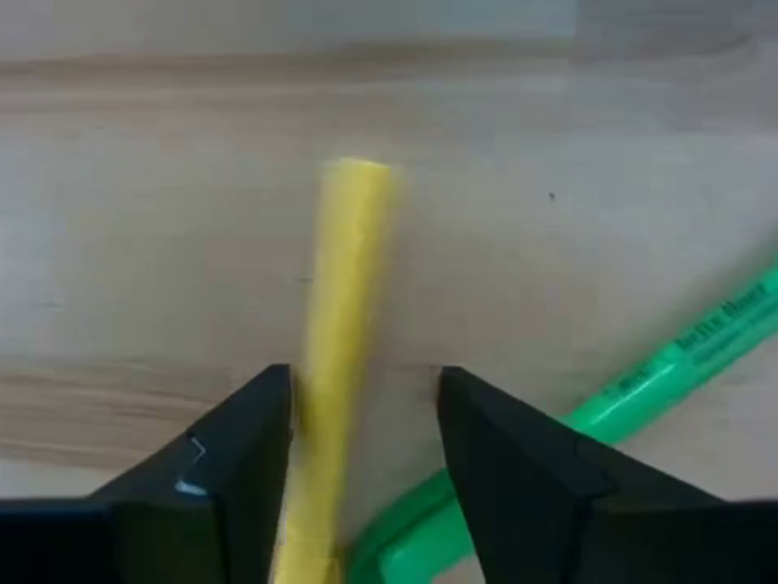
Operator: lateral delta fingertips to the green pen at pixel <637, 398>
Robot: Right 5.2 centimetres.
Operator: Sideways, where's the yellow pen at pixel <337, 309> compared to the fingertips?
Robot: Left 0.6 centimetres.
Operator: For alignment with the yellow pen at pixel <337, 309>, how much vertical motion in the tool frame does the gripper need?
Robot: Up 1.9 centimetres.
